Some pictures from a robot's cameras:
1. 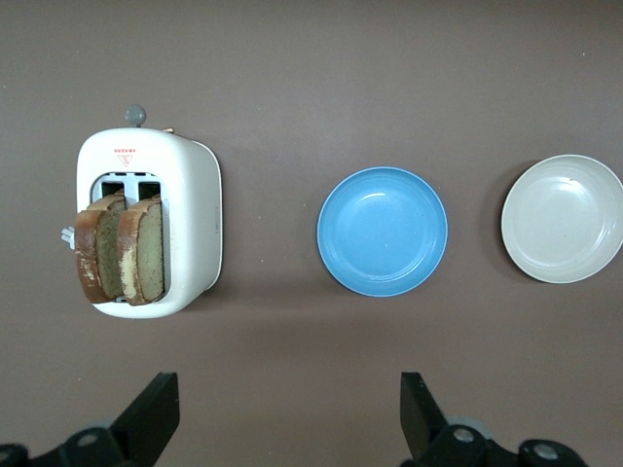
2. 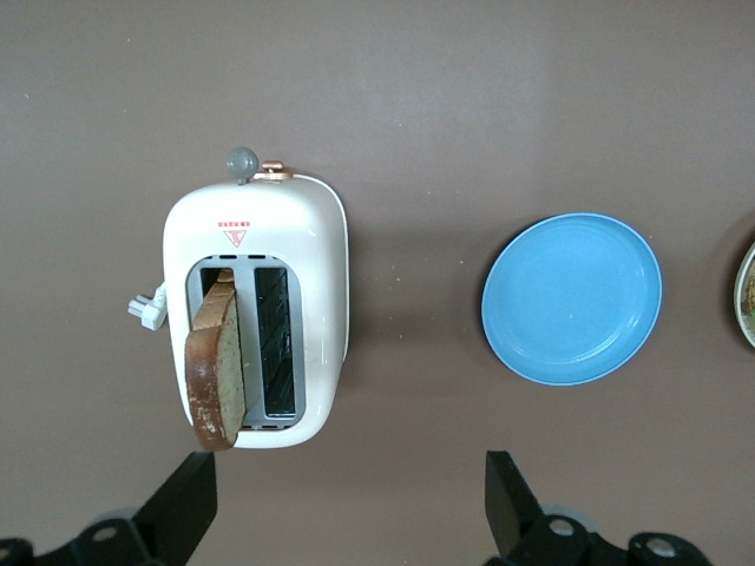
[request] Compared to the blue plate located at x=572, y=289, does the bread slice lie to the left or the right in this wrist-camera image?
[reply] Left.
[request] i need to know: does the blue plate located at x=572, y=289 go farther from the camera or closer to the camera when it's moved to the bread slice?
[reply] Closer.
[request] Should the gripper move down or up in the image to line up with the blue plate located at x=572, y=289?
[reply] Up.
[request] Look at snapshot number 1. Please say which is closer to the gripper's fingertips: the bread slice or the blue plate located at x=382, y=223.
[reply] The bread slice.
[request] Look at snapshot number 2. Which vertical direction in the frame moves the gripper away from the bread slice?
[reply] Down.
